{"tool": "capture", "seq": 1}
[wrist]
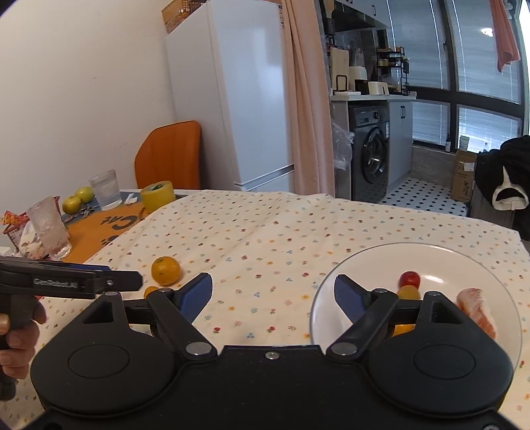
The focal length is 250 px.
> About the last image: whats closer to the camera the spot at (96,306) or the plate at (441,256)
the spot at (96,306)
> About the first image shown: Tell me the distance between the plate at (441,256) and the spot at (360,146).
147.8 centimetres
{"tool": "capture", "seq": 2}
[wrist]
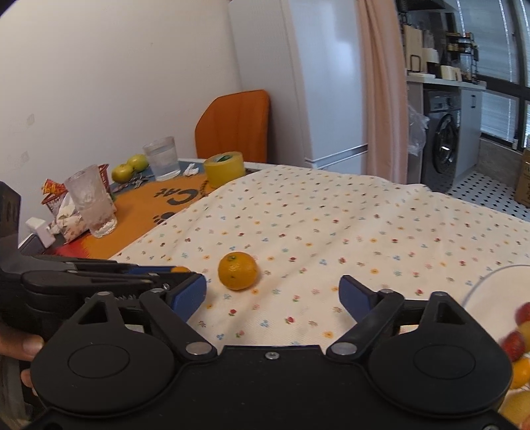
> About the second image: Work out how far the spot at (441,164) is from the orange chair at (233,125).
141.9 centimetres
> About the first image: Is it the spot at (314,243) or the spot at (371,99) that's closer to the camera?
the spot at (314,243)
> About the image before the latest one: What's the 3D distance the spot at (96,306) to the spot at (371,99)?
188.7 centimetres
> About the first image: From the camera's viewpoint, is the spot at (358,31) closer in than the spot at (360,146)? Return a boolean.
false
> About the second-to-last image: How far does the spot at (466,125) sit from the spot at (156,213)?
273.3 centimetres
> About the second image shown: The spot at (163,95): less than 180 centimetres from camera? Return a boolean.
true
